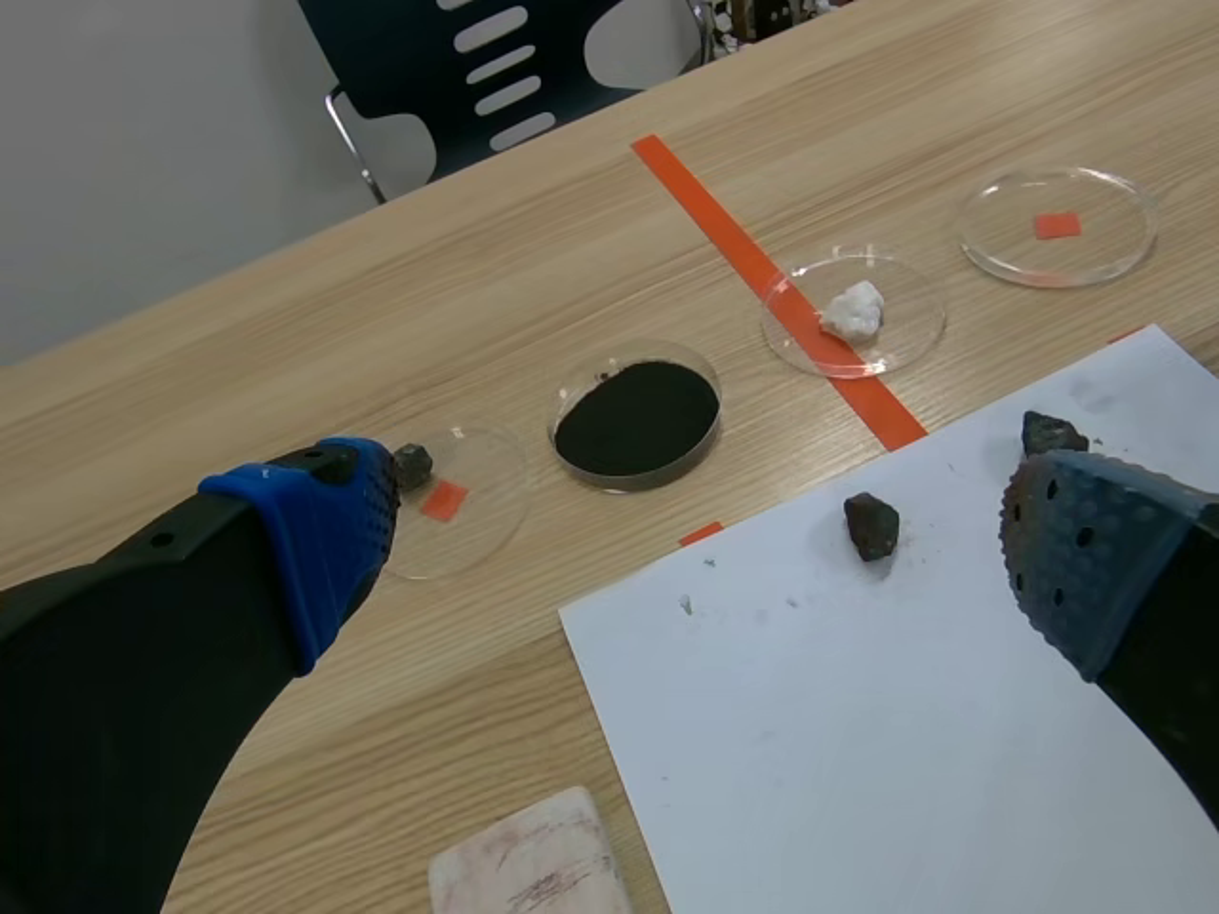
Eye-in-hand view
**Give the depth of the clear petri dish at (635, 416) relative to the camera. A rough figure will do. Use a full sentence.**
The picture puts the clear petri dish at (635, 416) at a depth of 38 cm.

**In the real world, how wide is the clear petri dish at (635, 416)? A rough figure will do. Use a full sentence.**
For the clear petri dish at (635, 416), the width is 9 cm.

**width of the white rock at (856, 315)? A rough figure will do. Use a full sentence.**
For the white rock at (856, 315), the width is 3 cm.

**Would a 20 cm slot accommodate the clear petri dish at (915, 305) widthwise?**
Yes

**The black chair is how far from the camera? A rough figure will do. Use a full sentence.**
The black chair sits 104 cm from the camera.

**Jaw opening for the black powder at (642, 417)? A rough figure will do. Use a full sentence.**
For the black powder at (642, 417), the width is 8 cm.

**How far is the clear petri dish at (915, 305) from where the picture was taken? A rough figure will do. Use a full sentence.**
The distance between the lens and the clear petri dish at (915, 305) is 38 cm.

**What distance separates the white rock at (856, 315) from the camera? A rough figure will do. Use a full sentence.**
In camera coordinates, the white rock at (856, 315) has a depth of 37 cm.

